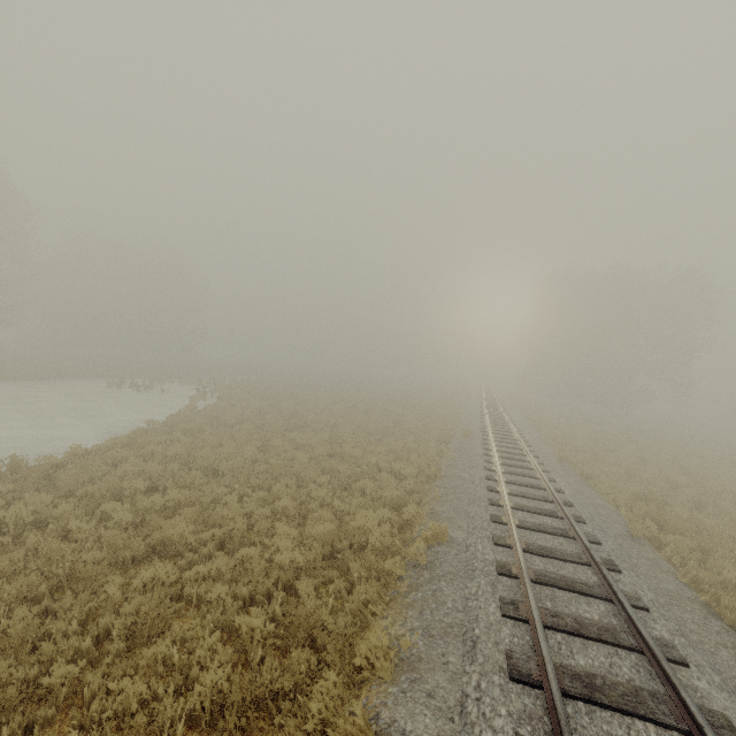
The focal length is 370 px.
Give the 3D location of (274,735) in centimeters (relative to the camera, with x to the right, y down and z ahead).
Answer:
(-111, 436, 437)

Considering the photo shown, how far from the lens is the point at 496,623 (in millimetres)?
5664

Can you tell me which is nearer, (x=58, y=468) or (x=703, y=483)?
(x=58, y=468)

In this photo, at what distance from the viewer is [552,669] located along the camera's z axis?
4602 millimetres

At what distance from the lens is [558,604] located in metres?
6.30

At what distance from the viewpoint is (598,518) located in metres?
10.8

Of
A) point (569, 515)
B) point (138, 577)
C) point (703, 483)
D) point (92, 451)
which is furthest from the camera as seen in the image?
point (703, 483)

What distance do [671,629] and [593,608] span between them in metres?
1.10

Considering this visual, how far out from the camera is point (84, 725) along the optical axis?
4098mm

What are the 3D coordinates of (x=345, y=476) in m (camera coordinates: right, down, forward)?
(-0.74, 3.61, 12.22)

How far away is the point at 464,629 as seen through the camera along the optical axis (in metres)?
5.67

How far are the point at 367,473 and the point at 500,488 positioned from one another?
463 cm

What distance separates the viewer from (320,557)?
24.6ft

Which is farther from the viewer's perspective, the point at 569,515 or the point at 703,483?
the point at 703,483

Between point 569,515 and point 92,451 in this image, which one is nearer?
point 569,515

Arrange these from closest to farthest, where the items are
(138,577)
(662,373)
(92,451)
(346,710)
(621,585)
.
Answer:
1. (346,710)
2. (138,577)
3. (621,585)
4. (92,451)
5. (662,373)

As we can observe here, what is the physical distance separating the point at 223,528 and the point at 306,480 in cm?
392

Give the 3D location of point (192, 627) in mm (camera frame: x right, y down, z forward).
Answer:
(-2792, 4129, 5859)

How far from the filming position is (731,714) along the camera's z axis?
449 cm

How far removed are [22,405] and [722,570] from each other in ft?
103
